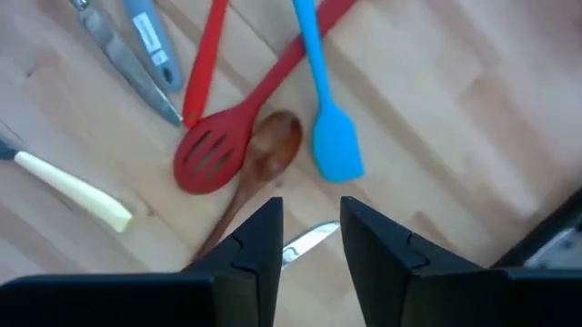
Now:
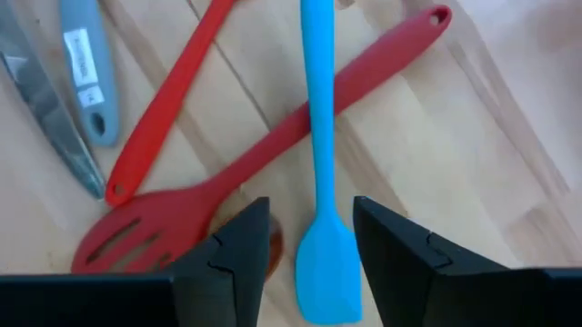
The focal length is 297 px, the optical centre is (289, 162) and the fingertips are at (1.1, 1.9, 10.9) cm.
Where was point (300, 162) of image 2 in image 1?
[303, 76]
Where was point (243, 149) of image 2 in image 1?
[262, 75]
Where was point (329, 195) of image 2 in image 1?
[326, 93]
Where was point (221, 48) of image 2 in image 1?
[234, 6]
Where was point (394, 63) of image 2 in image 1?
out of view
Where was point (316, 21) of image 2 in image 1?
out of view
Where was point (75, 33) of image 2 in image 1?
[139, 16]
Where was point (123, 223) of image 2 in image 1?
[197, 138]
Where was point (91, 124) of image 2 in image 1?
[163, 77]
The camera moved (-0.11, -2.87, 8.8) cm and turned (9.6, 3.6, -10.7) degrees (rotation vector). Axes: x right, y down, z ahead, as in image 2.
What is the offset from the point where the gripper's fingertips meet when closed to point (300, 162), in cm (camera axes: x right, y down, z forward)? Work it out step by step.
In image 1: (303, 76)
Lens distortion: small
Corrected for the turn = (303, 76) rotated by (-9.6, -3.6, 10.7) degrees = (295, 130)
Shift in y = 130 - 162 = -32 px
Pixels from centre = 130 - 162 = -32 px
Depth = (focal length × move down - pixels from centre × move ahead) / shift = (297 × (-2.87) - (-32) × 8.8) / (-32) = (-852.39 - (-281.6)) / (-32) = -570.79 / (-32) = 17.8 cm
Right of the camera = (x - centre x) × depth / focal length = (300 - 289) × 17.8 / 297 = 0.7 cm
Down from the camera = (y - centre y) × depth / focal length = (162 - 162) × 17.8 / 297 = 0.0 cm
Offset = (right, down, depth) - fingertips = (0.7, 0.0, 17.8) - (1.1, 1.9, 10.9) = (-0.4, -1.9, 6.9) cm
Would the fingertips close on that exact spot? no
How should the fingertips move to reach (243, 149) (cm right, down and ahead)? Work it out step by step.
In image 1: (262, 75)
Lens distortion: small
Corrected for the turn = (262, 75) rotated by (-9.6, -3.6, 10.7) degrees = (256, 121)
Shift in y = 121 - 149 = -28 px
Pixels from centre = 121 - 162 = -41 px
Depth = (focal length × move down - pixels from centre × move ahead) / shift = (297 × (-2.87) - (-41) × 8.8) / (-28) = (-852.39 - (-360.8)) / (-28) = -491.59 / (-28) = 17.6 cm
Right of the camera = (x - centre x) × depth / focal length = (243 - 289) × 17.6 / 297 = -2.7 cm
Down from the camera = (y - centre y) × depth / focal length = (149 - 162) × 17.6 / 297 = -0.8 cm
Offset = (right, down, depth) - fingertips = (-2.7, -0.8, 17.6) - (1.1, 1.9, 10.9) = (-3.8, -2.7, 6.7) cm
Would the fingertips close on that exact spot? no
